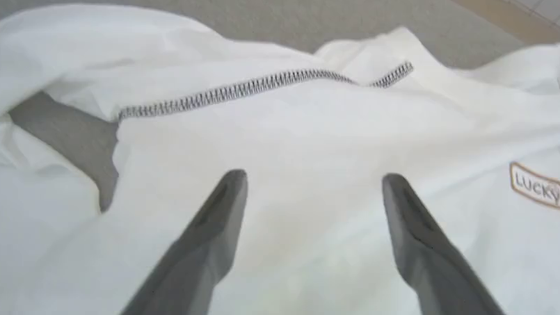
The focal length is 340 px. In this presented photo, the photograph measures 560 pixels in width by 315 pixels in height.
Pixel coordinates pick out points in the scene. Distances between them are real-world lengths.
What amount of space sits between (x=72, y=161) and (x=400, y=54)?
22.2 cm

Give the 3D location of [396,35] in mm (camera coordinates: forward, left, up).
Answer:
(233, -82, 86)

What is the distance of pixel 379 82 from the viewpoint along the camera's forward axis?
220mm

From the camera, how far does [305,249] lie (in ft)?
0.549

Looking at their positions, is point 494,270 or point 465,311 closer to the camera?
point 465,311

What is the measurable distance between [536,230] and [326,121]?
13.3 centimetres

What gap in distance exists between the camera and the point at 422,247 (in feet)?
0.251

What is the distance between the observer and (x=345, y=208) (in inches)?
6.87

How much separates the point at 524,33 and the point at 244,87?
30.48 inches

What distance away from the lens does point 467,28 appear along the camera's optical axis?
0.271 meters

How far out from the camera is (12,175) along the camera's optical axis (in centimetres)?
21.6

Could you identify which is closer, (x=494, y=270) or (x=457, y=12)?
(x=494, y=270)

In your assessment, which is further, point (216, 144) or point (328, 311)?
point (216, 144)

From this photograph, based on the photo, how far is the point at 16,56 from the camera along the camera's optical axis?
8.21 inches

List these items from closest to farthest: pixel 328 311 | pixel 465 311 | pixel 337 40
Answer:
pixel 465 311 → pixel 328 311 → pixel 337 40

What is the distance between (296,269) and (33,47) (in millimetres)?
201

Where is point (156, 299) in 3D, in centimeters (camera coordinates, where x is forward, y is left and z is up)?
(6.7, 2.3, -2.7)

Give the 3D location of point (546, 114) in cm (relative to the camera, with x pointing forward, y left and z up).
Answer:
(19.7, -16.4, 2.6)

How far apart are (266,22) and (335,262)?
0.601ft

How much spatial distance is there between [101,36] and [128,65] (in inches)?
1.12

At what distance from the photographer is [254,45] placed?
230 millimetres

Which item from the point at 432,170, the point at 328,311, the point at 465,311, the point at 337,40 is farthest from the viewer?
the point at 337,40

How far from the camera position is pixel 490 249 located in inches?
6.90
